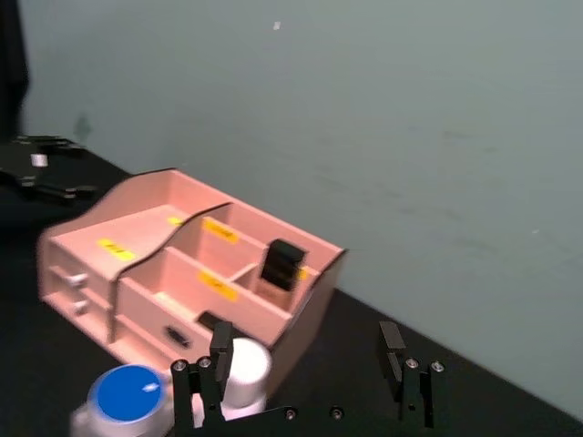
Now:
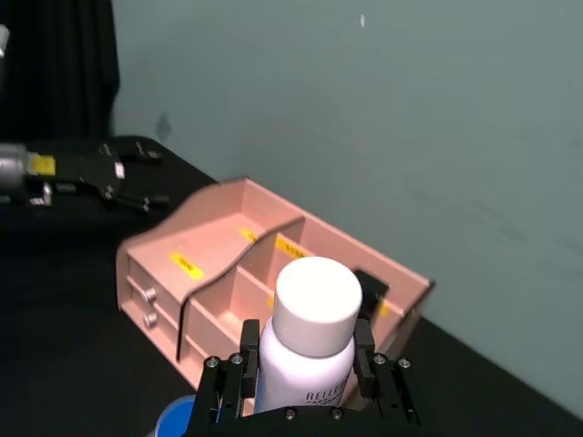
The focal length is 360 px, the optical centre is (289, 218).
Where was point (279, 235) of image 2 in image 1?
[206, 218]
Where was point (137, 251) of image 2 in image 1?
[61, 238]
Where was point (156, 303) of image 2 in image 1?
[83, 288]
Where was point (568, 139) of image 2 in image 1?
[446, 128]
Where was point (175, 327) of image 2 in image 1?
[106, 307]
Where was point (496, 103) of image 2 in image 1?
[390, 99]
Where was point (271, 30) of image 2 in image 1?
[192, 31]
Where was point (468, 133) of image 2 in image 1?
[371, 125]
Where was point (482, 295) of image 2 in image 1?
[390, 267]
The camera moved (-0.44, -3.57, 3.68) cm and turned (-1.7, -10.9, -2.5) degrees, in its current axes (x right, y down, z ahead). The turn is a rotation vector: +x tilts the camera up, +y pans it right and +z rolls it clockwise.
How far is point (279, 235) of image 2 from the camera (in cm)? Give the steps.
Match in image 1: (206, 218)
Lens distortion: small
Corrected for the turn = (206, 218) rotated by (1.7, 10.9, 2.5) degrees = (276, 205)
Disparity in y = 205 - 235 = -30 px
Pixels from centre = 205 - 218 = -13 px
Depth = (focal length × move down - pixels from centre × move ahead) / disparity = (360 × (-3.57) - (-13) × 3.68) / (-30) = (-1285.2 - (-47.84)) / (-30) = -1237.36 / (-30) = 41.2 cm
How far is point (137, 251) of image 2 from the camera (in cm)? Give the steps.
Match in image 1: (61, 238)
Lens distortion: small
Corrected for the turn = (61, 238) rotated by (1.7, 10.9, 2.5) degrees = (147, 218)
Disparity in y = 218 - 251 = -33 px
Pixels from centre = 218 - 218 = 0 px
Depth = (focal length × move down - pixels from centre × move ahead) / disparity = (360 × (-3.57) - 0 × 3.68) / (-33) = (-1285.2 - 0) / (-33) = -1285.2 / (-33) = 38.9 cm
